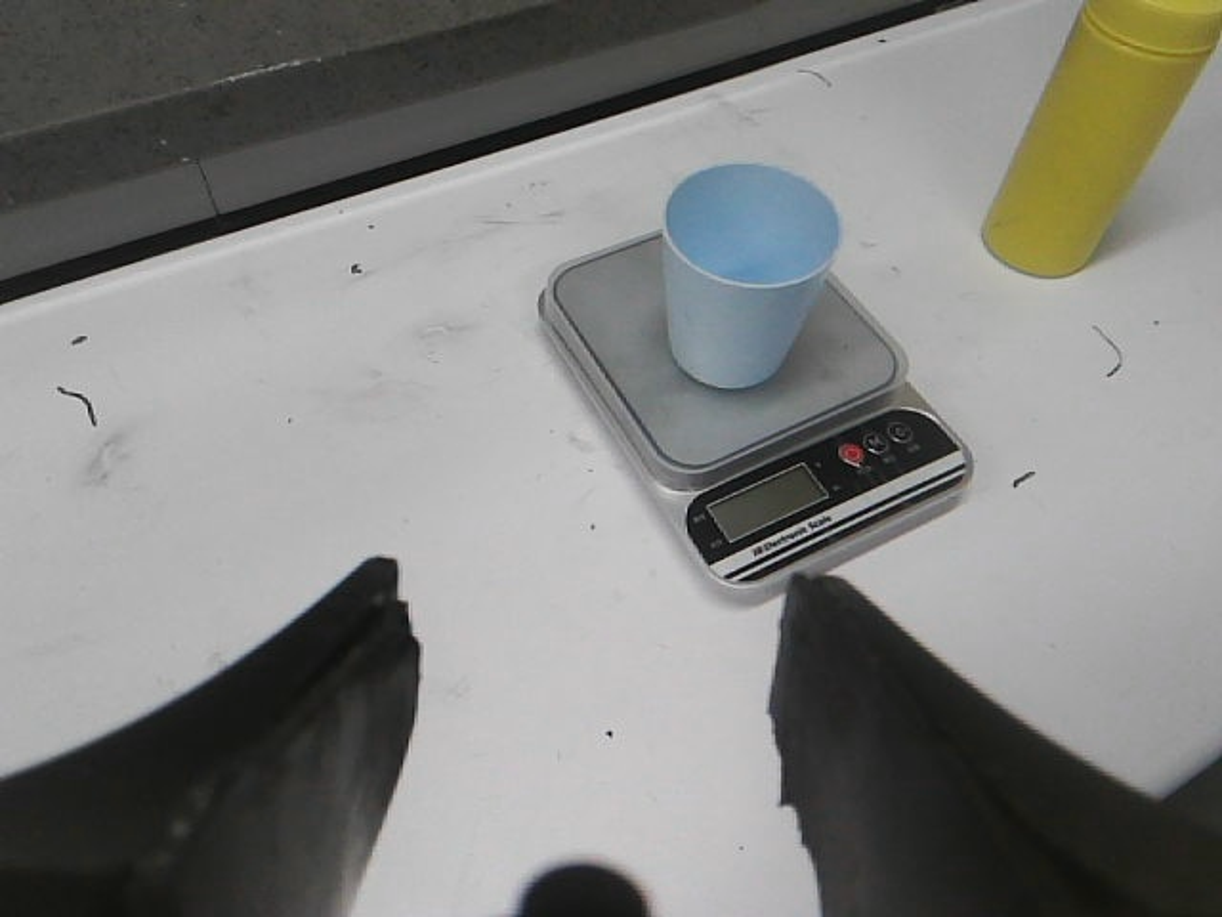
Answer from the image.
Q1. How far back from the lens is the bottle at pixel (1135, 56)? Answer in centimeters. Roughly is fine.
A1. about 44 centimeters

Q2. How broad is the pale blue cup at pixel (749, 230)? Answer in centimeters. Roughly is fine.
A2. about 7 centimeters

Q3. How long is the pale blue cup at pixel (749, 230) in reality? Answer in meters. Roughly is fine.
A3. about 0.10 meters

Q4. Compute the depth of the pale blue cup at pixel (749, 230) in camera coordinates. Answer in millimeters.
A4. about 432 millimeters

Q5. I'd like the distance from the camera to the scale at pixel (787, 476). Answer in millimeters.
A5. about 433 millimeters

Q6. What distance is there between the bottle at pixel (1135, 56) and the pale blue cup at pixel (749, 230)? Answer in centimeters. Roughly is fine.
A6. about 20 centimeters

